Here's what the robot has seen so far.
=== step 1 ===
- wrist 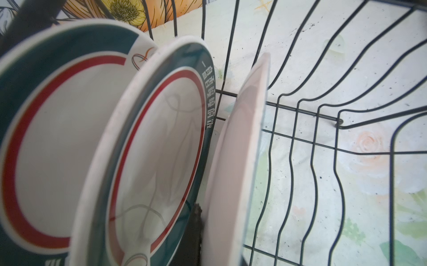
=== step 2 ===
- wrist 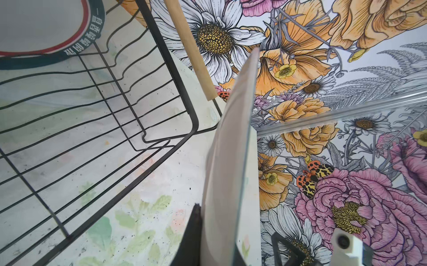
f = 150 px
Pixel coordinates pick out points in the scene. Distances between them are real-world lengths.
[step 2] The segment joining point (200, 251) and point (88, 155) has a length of 10.9 inches.
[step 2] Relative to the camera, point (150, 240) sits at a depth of 11.9 inches.
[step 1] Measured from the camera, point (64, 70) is 2.9 inches away.
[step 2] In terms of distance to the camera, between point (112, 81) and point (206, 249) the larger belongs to point (112, 81).
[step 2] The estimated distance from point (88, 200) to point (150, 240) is 5.5 inches.
